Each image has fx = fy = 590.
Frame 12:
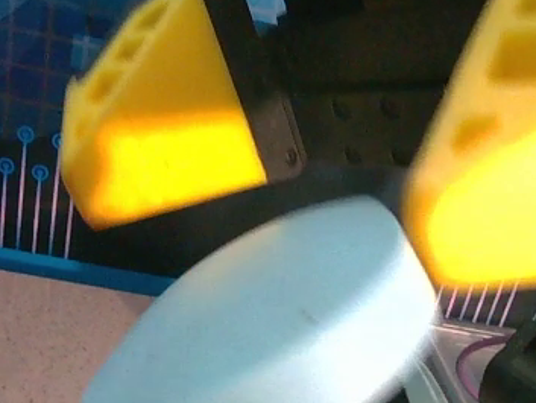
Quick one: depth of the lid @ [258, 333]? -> 6 cm
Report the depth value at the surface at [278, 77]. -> 18 cm
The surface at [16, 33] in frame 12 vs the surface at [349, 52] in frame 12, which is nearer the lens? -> the surface at [349, 52] in frame 12
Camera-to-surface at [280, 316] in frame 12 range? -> 6 cm
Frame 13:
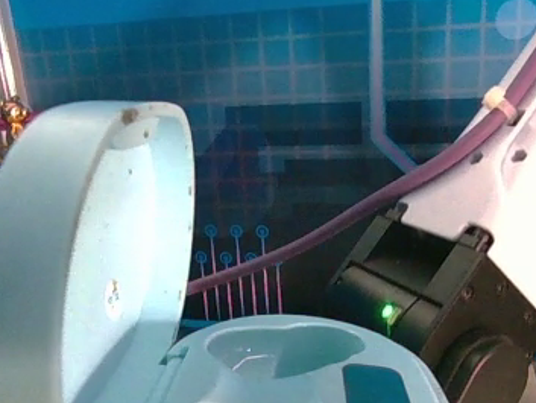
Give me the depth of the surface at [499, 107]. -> 24 cm
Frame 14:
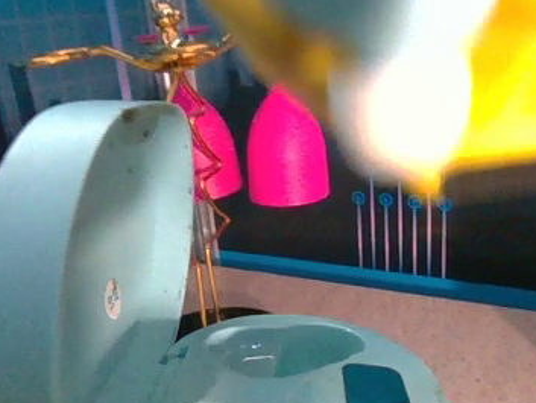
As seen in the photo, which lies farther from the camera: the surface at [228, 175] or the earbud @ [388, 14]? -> the surface at [228, 175]
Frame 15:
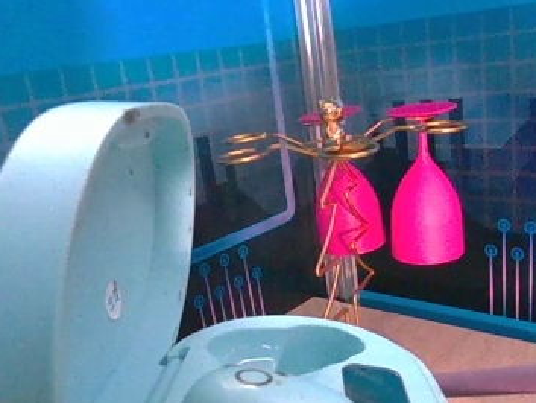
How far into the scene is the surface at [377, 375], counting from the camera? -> 8 cm
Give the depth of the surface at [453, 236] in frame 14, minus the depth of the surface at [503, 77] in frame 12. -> 62 cm
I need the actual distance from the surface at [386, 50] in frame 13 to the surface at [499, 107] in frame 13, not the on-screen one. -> 47 cm
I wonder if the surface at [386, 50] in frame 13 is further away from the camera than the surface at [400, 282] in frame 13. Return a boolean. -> true
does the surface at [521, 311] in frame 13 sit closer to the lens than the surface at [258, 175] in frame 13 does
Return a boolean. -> true
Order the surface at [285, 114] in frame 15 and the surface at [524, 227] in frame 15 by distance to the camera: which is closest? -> the surface at [524, 227] in frame 15
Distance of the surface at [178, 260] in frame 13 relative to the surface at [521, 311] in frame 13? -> 17 cm
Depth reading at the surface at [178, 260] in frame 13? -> 10 cm
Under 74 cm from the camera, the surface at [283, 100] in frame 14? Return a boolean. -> true
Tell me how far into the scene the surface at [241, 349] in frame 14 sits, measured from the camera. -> 9 cm
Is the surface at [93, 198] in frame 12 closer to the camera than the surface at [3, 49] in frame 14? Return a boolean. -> true
